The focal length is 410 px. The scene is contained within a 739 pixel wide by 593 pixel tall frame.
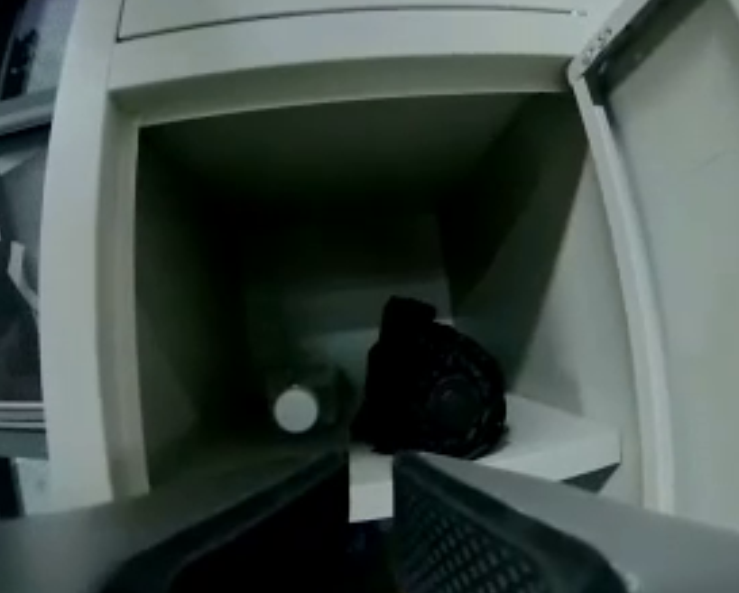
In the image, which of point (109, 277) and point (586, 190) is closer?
point (109, 277)

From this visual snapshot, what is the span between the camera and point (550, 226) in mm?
274

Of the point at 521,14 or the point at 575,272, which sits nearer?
the point at 521,14

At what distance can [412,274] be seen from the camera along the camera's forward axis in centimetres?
56.3

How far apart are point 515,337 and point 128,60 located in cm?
35.4

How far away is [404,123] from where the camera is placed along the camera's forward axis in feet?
0.98

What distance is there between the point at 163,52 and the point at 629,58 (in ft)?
0.72

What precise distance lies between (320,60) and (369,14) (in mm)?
36

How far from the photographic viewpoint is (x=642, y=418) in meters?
0.17

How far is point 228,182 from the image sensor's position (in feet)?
1.28

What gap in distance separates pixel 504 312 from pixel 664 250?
8.86 inches

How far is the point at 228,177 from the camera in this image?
1.241 ft

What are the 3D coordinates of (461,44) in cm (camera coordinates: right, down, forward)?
(4.5, -12.1, 17.4)

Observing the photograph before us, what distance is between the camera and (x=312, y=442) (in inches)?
11.76

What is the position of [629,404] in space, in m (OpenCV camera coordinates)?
(0.144, 0.062, 0.205)

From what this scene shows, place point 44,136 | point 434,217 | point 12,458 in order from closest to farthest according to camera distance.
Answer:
point 434,217, point 12,458, point 44,136

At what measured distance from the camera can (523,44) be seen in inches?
6.92

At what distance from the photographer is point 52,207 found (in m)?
0.16

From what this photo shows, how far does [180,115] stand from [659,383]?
262mm

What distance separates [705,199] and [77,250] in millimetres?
258

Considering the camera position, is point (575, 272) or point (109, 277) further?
point (575, 272)

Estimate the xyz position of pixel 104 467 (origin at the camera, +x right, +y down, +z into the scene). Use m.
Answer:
(-0.109, 0.073, 0.148)

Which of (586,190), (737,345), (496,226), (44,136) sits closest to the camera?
(737,345)
